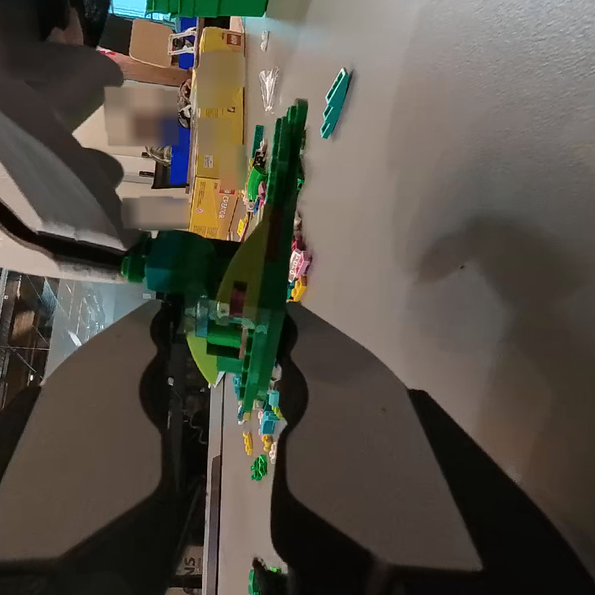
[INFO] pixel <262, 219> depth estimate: 12 centimetres
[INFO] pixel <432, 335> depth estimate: 15 centimetres
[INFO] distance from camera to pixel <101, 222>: 10 centimetres
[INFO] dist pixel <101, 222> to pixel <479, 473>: 9 centimetres
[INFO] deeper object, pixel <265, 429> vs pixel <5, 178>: pixel <265, 429>
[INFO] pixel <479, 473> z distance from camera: 8 centimetres
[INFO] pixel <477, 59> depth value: 14 centimetres
